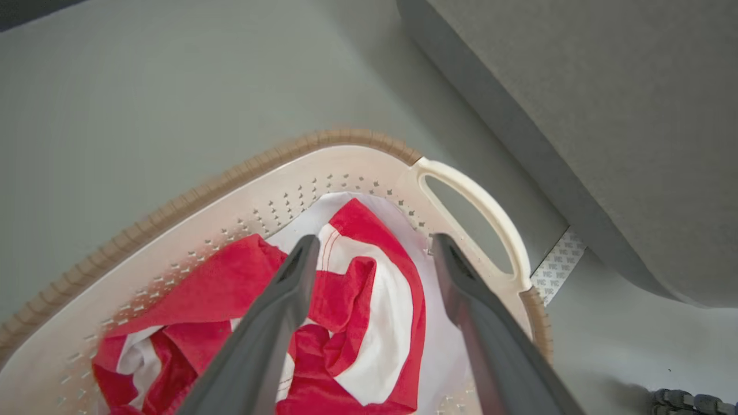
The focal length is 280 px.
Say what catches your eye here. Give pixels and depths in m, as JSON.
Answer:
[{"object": "clothing", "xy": [351, 288], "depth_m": 0.190}, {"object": "basket", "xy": [230, 196], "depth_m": 0.181}]

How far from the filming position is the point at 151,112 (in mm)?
303

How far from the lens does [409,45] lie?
42.1 centimetres

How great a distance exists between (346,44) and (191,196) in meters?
0.338

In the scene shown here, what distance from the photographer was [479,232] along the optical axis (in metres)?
0.368

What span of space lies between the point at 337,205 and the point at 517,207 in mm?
270

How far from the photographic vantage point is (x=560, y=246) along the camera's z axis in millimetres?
386

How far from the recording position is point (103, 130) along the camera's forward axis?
286 millimetres

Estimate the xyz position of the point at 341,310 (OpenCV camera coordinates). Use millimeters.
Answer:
(-19, 60, 187)

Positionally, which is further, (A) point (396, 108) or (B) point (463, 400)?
(A) point (396, 108)

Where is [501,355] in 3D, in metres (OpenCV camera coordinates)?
(0.029, 0.030, 0.062)

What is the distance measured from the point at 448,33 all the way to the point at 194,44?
303mm

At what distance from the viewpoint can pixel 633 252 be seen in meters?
0.288

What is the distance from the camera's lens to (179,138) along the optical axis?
30.4cm

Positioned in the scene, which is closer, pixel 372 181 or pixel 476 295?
pixel 476 295

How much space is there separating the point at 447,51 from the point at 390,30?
0.151m

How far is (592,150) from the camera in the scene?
0.848 ft

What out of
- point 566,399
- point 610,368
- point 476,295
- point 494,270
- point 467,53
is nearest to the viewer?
point 566,399
